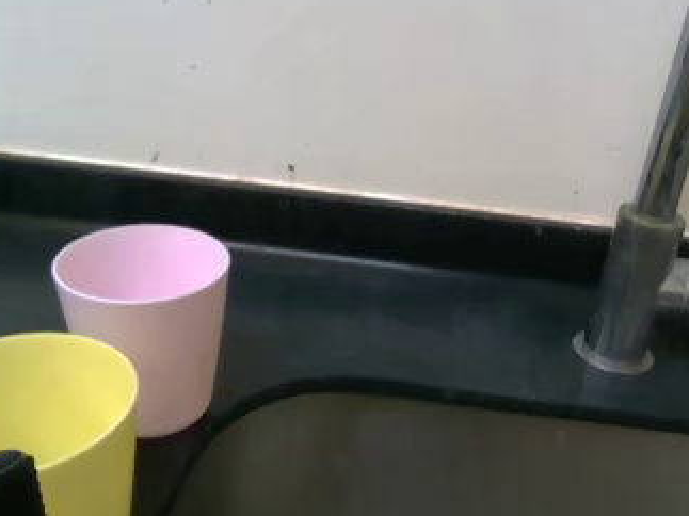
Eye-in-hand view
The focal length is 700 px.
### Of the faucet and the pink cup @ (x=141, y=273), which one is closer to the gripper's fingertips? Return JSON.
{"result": "pink cup"}

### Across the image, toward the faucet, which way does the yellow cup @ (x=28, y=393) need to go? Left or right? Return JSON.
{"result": "right"}

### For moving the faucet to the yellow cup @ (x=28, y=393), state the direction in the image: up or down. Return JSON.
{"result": "down"}

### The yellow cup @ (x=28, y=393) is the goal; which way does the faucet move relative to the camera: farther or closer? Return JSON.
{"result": "closer"}

